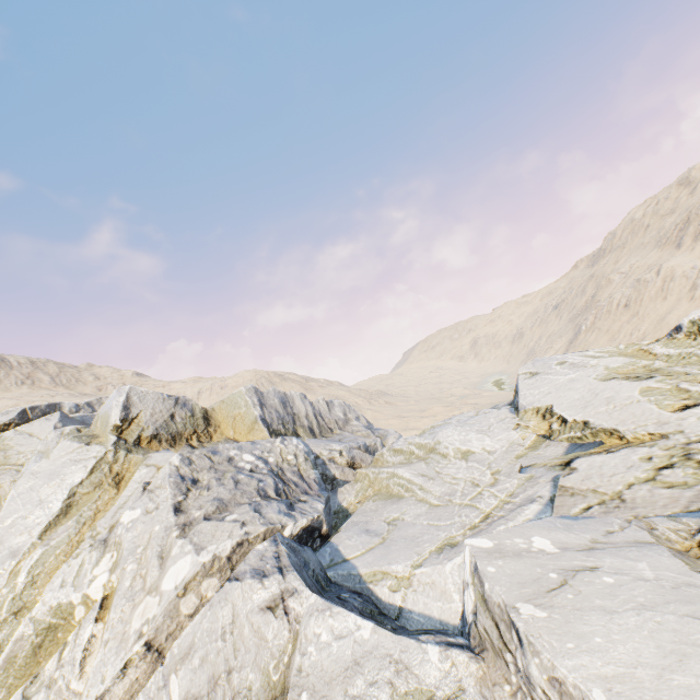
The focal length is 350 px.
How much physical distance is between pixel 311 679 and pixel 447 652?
1.93 metres

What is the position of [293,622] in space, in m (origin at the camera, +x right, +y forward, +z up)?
(-0.91, 5.66, -4.41)

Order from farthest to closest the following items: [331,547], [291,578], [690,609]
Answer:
[331,547] → [291,578] → [690,609]

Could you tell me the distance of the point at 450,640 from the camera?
4988 millimetres

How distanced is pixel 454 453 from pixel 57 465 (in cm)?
1773

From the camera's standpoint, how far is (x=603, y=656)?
11.4ft

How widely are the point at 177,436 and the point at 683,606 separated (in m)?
20.1

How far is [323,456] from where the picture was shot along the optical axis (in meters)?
17.3

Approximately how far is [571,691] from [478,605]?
1384mm

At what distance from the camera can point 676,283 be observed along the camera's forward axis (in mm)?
53531

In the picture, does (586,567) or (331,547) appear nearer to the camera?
(586,567)

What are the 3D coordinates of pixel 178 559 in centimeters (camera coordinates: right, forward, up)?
(-375, 767, -459)

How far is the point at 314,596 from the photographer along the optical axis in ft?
18.9

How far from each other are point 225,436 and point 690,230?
86.3m

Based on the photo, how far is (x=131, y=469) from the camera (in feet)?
53.6

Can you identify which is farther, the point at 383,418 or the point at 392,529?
the point at 383,418

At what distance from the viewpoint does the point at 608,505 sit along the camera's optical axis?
703cm

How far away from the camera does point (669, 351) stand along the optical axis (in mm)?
10359

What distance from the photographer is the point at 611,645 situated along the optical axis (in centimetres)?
352

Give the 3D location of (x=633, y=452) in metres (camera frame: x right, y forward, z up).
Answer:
(6.30, 7.77, -2.27)

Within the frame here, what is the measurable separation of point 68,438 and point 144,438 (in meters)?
4.45

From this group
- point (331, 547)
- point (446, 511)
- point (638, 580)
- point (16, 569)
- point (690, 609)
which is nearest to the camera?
point (690, 609)

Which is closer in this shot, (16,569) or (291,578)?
(291,578)
